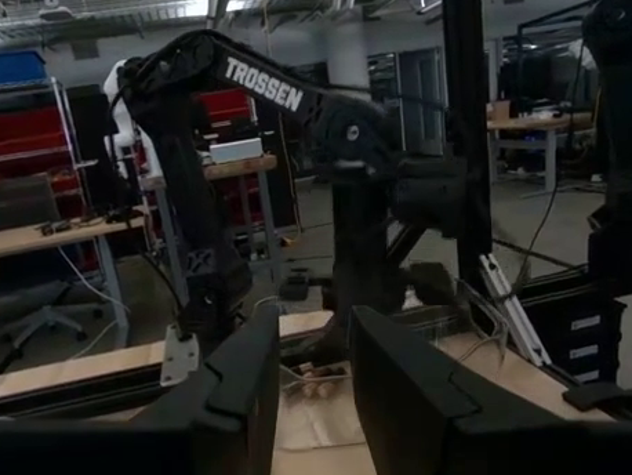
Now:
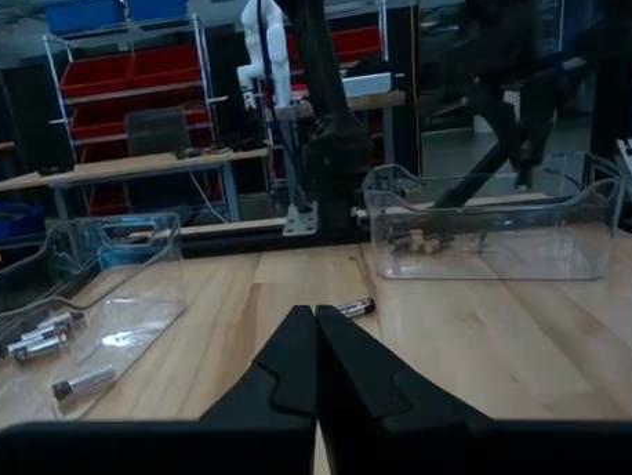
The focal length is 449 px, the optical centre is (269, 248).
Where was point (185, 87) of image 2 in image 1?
[48, 154]
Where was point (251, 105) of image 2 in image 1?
[122, 175]
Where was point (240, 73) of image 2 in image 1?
[108, 143]
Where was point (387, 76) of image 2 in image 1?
[257, 141]
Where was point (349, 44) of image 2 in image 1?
[218, 105]
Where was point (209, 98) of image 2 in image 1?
[76, 163]
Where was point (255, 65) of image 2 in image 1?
[124, 134]
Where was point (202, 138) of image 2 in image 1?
[71, 209]
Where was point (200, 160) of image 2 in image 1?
[70, 236]
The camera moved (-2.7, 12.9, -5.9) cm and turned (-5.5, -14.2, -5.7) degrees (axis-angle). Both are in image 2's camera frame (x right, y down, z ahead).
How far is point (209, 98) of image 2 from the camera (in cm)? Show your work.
Match in image 1: (76, 163)
Lens distortion: small
Corrected for the turn = (76, 163) rotated by (5.5, 14.2, 5.7) degrees = (205, 112)
Disparity in y = 112 - 98 = 14 px
Pixels from centre = 112 - 248 = -136 px
Depth = (focal length * move down - pixels from centre * move ahead) / disparity = (449 * 12.9 - (-136) * (-5.9)) / 14 = (5792.1 - 802.4) / 14 = 4989.7 / 14 = 356.4 cm
